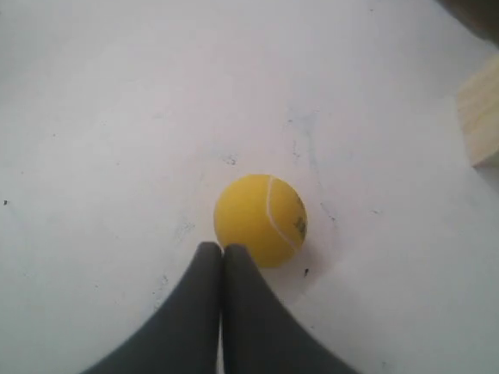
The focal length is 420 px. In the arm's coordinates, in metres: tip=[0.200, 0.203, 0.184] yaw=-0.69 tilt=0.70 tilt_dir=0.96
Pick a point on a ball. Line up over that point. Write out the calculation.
Ball: at (260, 218)
Where the gripper would land: (231, 297)
Offset right in the image ≈ 0.018 m
Offset up in the image ≈ 0.042 m
Image right, in the arm's axes = (cos(yaw), sin(yaw)) = (cos(-0.69), sin(-0.69)) = (0.771, -0.637)
Image up, in the arm's axes = (-sin(yaw), cos(yaw)) = (0.637, 0.771)
Move = offset right × image right + offset up × image up = 0.018 × (0.771, -0.637) + 0.042 × (0.637, 0.771) = (0.041, 0.021) m
Goal = tip + move = (0.200, 0.203) + (0.041, 0.021) = (0.241, 0.224) m
Length of the move = √(0.041² + 0.021²) = 0.046 m
Lined up before the move (within 0.02 m)? 0.046 ≥ 0.02, so no
